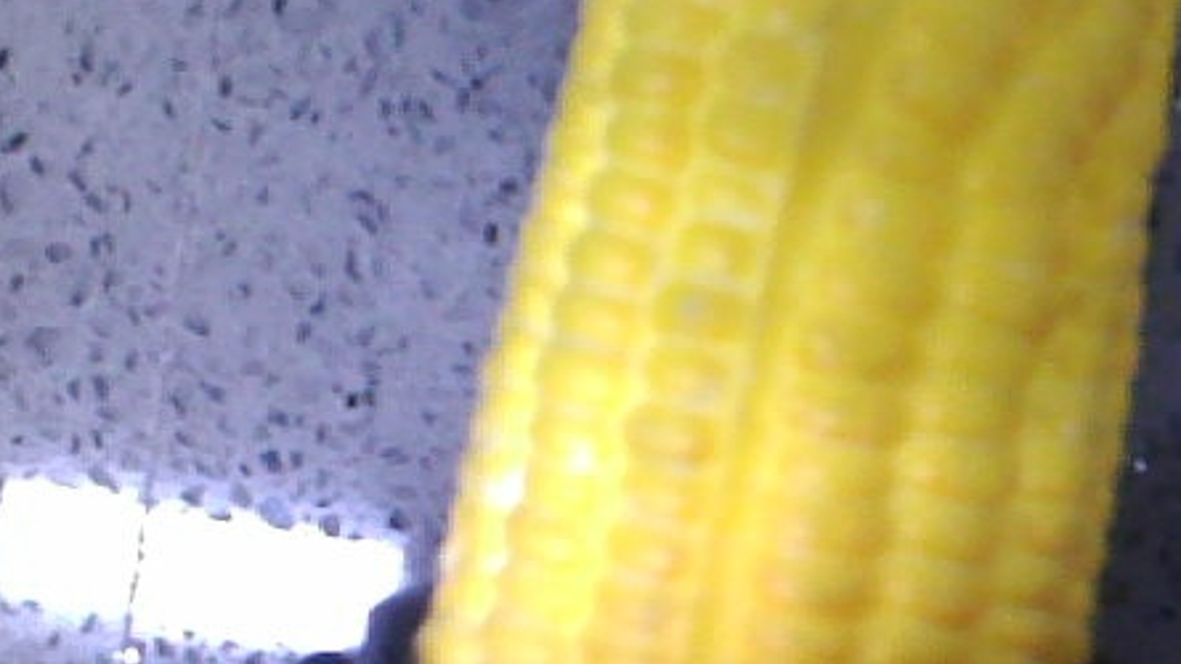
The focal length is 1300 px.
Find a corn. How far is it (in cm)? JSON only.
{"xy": [757, 638], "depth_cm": 8.1}
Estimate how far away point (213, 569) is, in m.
0.132
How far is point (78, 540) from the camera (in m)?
0.133
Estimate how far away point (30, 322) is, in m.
0.132
